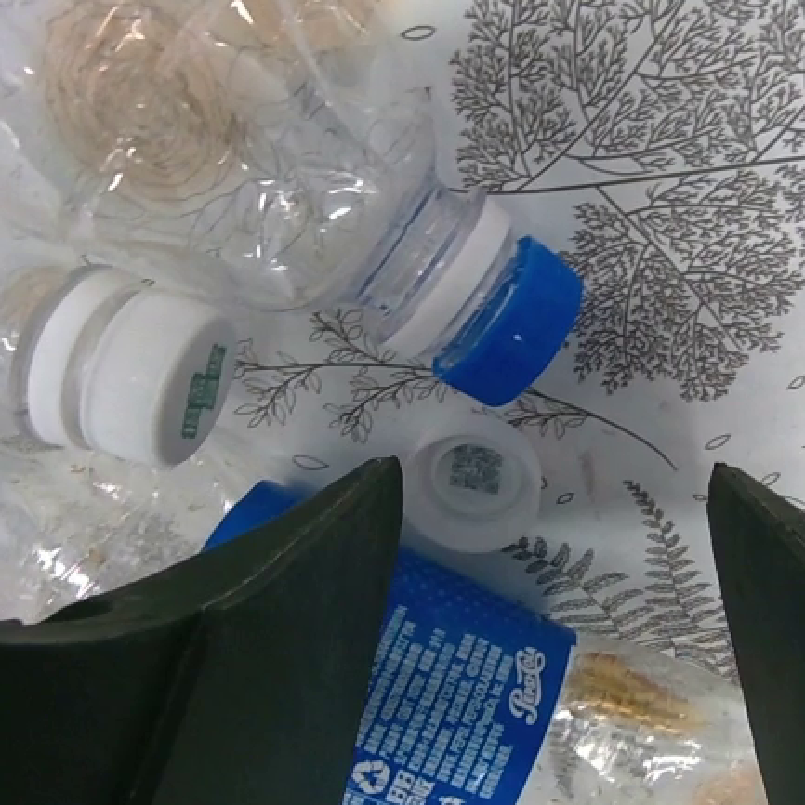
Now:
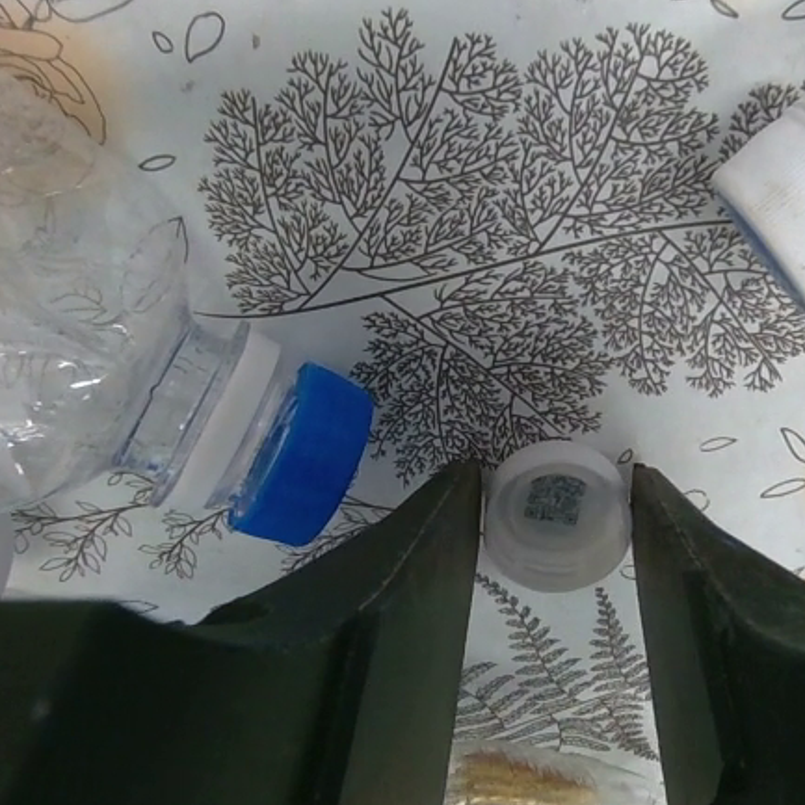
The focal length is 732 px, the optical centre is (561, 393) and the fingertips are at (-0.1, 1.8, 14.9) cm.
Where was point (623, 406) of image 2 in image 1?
out of view
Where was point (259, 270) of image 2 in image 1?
[488, 147]
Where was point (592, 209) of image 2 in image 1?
out of view
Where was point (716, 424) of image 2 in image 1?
out of view
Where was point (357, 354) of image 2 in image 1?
[562, 242]
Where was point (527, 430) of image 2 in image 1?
[707, 341]
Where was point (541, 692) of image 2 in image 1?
[666, 613]
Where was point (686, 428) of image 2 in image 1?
out of view
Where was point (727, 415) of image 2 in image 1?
out of view
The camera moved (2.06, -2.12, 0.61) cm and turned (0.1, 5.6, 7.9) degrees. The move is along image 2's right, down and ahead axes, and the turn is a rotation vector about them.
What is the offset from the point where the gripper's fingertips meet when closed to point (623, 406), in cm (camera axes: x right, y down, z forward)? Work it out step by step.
Match in image 1: out of view, so can't triangulate
Depth: about 14.7 cm
Right of the camera = (x - centre x) * depth / focal length = (623 - 561) * 14.7 / 732 = 1.2 cm
Down from the camera = (y - centre y) * depth / focal length = (406 - 393) * 14.7 / 732 = 0.3 cm
Offset = (right, down, depth) - fingertips = (1.2, 0.3, 14.7) - (-0.1, 1.8, 14.9) = (1.3, -1.5, -0.2) cm
Is that point where the fingertips would close? maybe
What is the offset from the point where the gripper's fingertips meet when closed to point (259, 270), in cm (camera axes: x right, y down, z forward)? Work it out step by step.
Match in image 1: (488, 147)
Lens distortion: small
With the camera's turn undone = (488, 147) rotated by (-0.1, -5.6, -7.9) degrees = (381, 162)
Shift in x = 381 - 259 = 122 px
Pixels from centre = 381 - 561 = -180 px
Depth = (focal length * move right - pixels from centre * move ahead) / shift = (732 * 2.06 - (-180) * 0.61) / 122 = (1507.92 - (-109.8)) / 122 = 1617.72 / 122 = 13.3 cm
Right of the camera = (x - centre x) * depth / focal length = (259 - 561) * 13.3 / 732 = -5.5 cm
Down from the camera = (y - centre y) * depth / focal length = (270 - 393) * 13.3 / 732 = -2.2 cm
Offset = (right, down, depth) - fingertips = (-5.5, -2.2, 13.3) - (-0.1, 1.8, 14.9) = (-5.4, -4.0, -1.6) cm
Is that point where the fingertips would close? no
